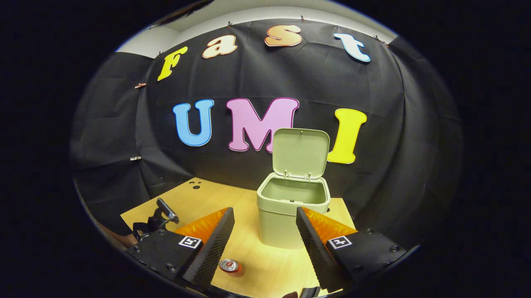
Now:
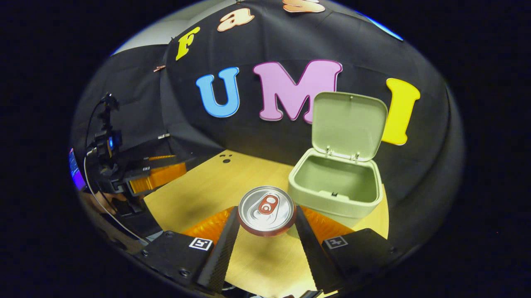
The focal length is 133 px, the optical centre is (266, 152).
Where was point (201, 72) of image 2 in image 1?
[180, 99]
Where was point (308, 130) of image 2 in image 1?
[269, 158]
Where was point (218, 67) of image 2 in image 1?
[195, 97]
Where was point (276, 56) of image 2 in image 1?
[247, 92]
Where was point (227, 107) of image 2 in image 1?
[200, 137]
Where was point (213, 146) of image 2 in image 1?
[182, 173]
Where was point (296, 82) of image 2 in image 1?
[261, 118]
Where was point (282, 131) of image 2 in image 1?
[247, 160]
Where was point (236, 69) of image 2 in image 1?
[212, 102]
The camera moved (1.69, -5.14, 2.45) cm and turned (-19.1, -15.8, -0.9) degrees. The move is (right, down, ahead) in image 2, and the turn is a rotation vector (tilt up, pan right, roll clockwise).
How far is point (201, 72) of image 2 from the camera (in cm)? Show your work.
Same point in image 1: (180, 99)
Lens distortion: too large to triangulate
Estimated depth ≈ 47.0 cm
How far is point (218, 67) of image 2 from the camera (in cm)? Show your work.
Same point in image 1: (195, 97)
Lens distortion: too large to triangulate
Estimated depth ≈ 43.1 cm
